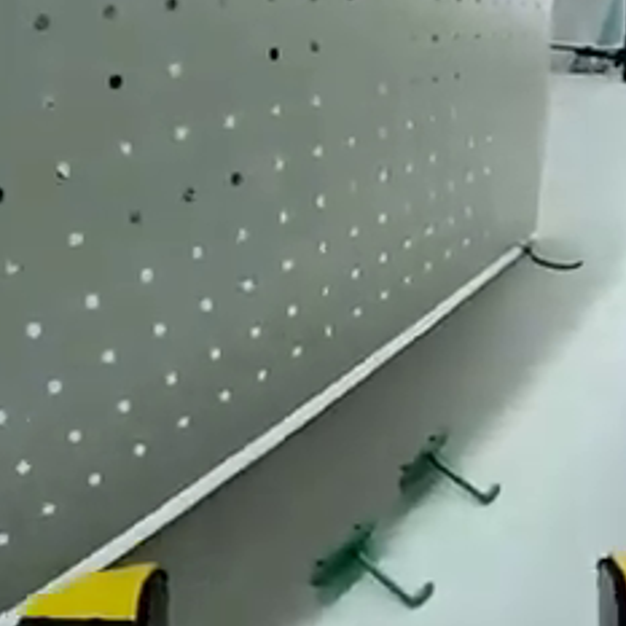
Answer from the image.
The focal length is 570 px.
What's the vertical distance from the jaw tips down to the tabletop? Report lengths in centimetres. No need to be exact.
12 centimeters.
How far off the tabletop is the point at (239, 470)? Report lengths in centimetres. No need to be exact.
0 centimeters.
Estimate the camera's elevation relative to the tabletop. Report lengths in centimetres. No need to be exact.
23 centimeters.
